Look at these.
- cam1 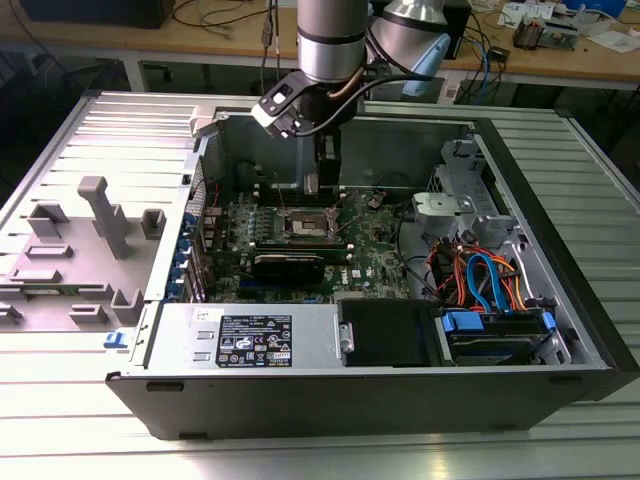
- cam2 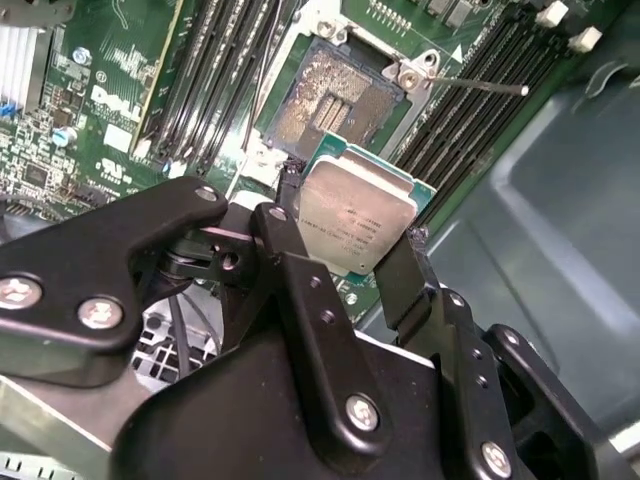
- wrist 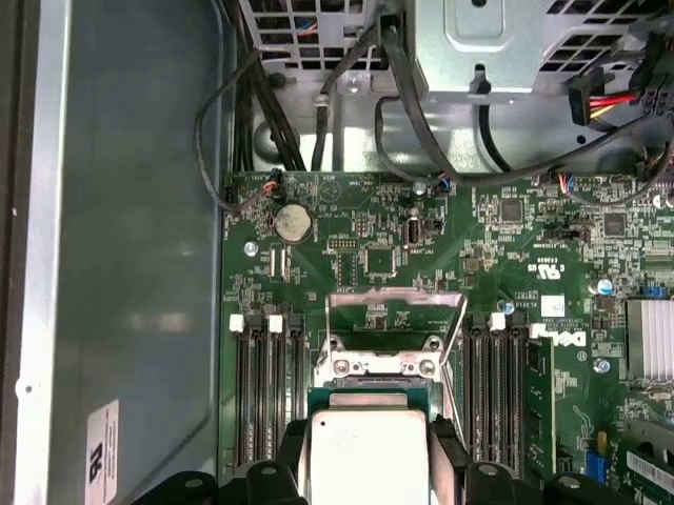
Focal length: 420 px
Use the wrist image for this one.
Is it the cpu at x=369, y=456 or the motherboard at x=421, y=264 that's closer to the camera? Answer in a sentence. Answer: Of the cpu at x=369, y=456 and the motherboard at x=421, y=264, nearest the camera position is the cpu.
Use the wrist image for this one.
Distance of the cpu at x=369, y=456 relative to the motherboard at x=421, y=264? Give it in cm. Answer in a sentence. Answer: Going straight from the motherboard at x=421, y=264 to the cpu at x=369, y=456 covers 11.5cm.
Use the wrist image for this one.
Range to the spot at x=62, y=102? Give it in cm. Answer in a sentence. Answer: The spot at x=62, y=102 appears at a camera distance of 8.8cm.
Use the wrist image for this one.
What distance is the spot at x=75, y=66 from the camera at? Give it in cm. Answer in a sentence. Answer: The z-distance from the camera to the spot at x=75, y=66 is 9.2cm.
